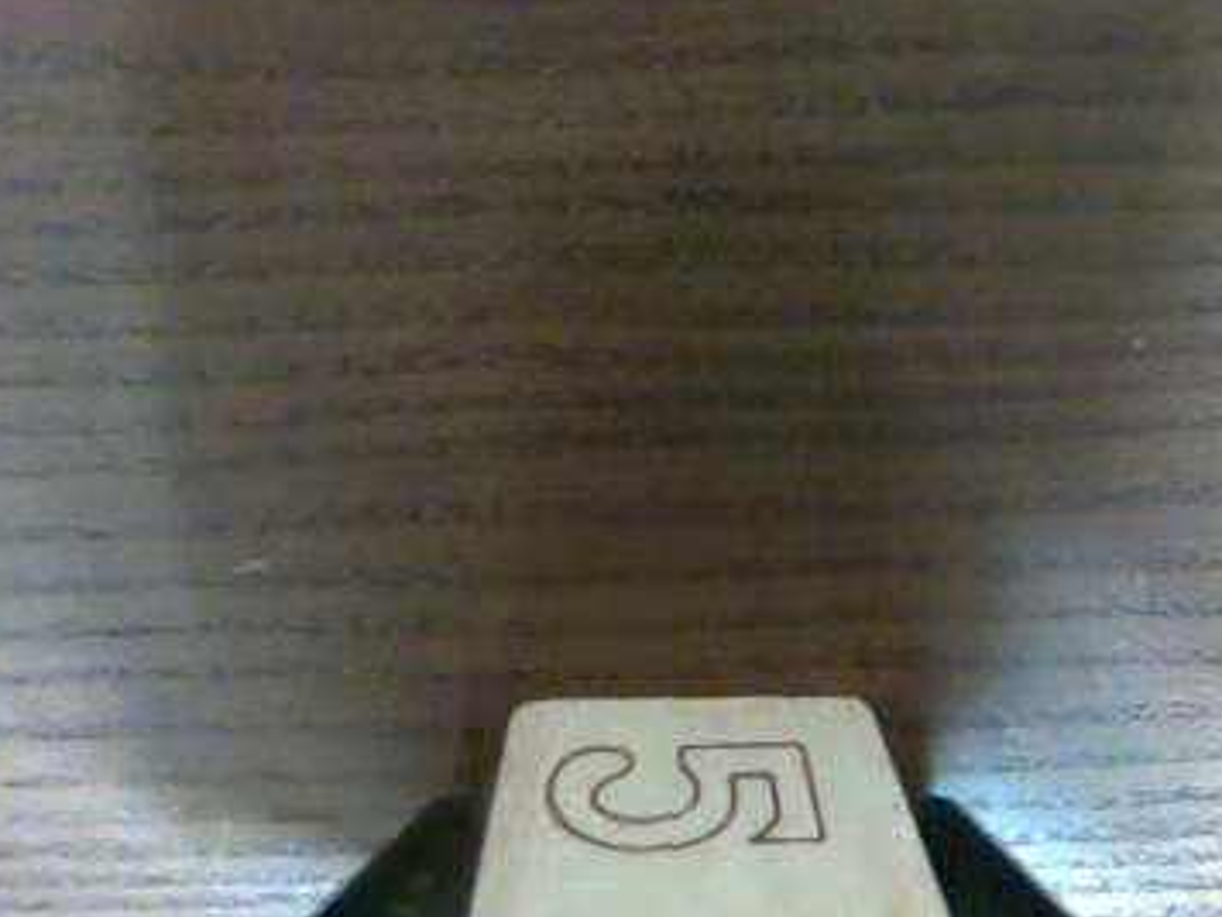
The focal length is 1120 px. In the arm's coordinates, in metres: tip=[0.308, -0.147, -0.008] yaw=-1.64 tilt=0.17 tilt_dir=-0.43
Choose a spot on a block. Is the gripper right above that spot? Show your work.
Block: pixel (708, 915)
Spot straight below the gripper: (669, 846)
Offset right in the image ≈ 0.001 m
Offset up in the image ≈ 0.013 m (measured parallel to the ground, though from here the point appears below the landing spot)
Image right, in the arm's axes = (cos(yaw), sin(yaw)) = (cos(-1.64), sin(-1.64)) = (-0.069, -0.998)
Image up, in the arm's axes = (-sin(yaw), cos(yaw)) = (0.998, -0.069)
Move = offset right × image right + offset up × image up = 0.001 × (-0.069, -0.998) + 0.013 × (0.998, -0.069) = (0.013, -0.002) m
New position = tip + move = (0.308, -0.147) + (0.013, -0.002) = (0.321, -0.149) m
Distance to move = √(0.013² + (-0.002)²) = 0.013 m
Lined up (within 0.02 m)? 0.013 < 0.02, so yes
